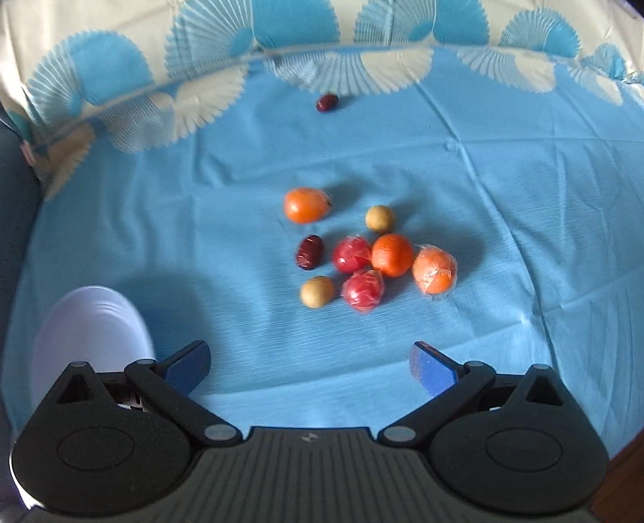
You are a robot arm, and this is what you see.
Can you tell how far the spot at pixel column 140, row 311 is from the camera (meters)?
0.269 m

Farther one, the spot at pixel column 403, row 119 or the spot at pixel column 463, row 45?
the spot at pixel column 463, row 45

What's the range from the camera to the spot at pixel column 306, row 122 (meters)?
0.348 m

Checking: how far is the spot at pixel column 366, row 85 from my camera right now (meters)?
0.374 m

please estimate depth for the spot at pixel column 484, row 105
In meters, please.
0.346 m

Estimate depth: the spot at pixel column 241, row 178. In meters, please.
0.321 m

